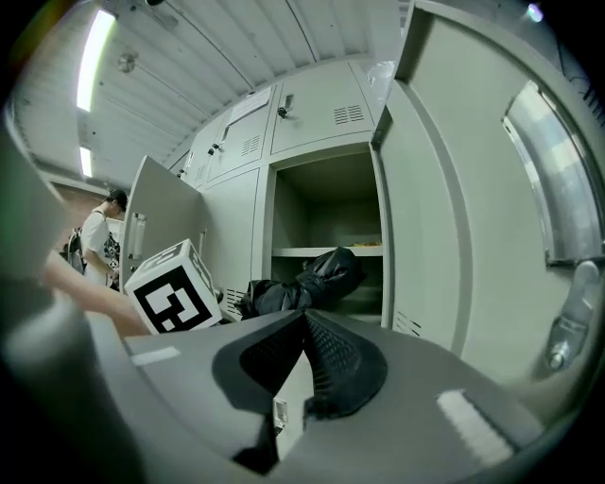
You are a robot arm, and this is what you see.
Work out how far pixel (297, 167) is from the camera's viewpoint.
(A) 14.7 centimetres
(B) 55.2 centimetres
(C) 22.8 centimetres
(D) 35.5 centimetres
D
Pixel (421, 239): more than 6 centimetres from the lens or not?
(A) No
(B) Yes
B
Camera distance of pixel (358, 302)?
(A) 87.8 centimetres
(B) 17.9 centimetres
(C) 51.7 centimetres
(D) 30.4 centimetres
C
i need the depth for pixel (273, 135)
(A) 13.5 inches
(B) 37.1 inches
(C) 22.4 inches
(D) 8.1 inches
A
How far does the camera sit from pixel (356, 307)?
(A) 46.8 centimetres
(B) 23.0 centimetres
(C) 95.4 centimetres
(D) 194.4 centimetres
A
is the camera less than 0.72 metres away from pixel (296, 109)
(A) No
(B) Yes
B
